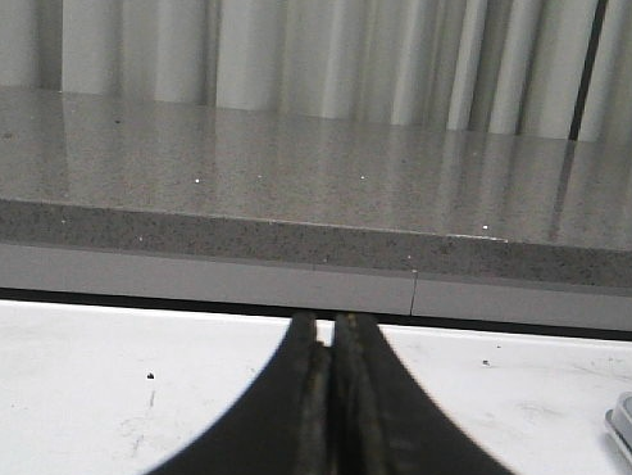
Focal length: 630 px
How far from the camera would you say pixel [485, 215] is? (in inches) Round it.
Its depth is about 25 inches.
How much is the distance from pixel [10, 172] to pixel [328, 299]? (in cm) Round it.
~34 centimeters
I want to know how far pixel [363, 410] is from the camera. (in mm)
Estimated at 87 millimeters.
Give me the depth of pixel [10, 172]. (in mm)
Maybe 637 millimeters.
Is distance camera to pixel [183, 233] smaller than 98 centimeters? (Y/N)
Y
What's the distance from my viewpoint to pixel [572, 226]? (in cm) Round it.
It's 63 centimeters away.
